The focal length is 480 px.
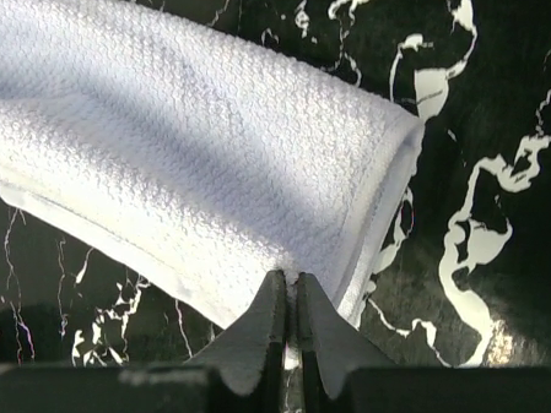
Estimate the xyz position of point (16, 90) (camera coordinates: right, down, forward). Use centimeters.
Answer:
(-12.6, -5.7, 24.0)

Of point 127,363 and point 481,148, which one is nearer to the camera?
point 481,148

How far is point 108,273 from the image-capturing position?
286mm

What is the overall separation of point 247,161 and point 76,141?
0.223 ft

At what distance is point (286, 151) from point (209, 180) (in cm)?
3.1

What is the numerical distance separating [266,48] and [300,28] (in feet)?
0.057

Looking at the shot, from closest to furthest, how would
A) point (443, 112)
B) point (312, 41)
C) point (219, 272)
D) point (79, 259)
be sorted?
point (219, 272) → point (443, 112) → point (312, 41) → point (79, 259)

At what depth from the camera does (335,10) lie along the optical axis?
194mm

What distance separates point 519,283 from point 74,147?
0.179 meters

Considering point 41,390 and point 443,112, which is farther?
point 443,112

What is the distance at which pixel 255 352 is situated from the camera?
0.085m

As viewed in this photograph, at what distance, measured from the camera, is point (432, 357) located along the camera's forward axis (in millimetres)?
197

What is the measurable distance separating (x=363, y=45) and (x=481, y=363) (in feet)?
0.446

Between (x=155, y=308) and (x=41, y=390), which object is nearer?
(x=41, y=390)

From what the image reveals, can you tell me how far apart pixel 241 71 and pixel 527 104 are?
10.6cm

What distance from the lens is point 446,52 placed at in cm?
17.6

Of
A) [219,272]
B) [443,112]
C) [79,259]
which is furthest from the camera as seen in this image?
[79,259]

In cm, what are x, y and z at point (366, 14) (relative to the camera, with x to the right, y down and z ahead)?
(3.6, -7.5, 18.8)

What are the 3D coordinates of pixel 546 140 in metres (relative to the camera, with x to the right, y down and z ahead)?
(0.095, -0.023, 0.164)

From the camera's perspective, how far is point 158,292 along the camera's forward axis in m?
0.268

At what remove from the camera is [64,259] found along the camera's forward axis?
0.995 ft

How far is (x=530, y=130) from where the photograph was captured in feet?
0.546

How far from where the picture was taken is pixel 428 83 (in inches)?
7.12
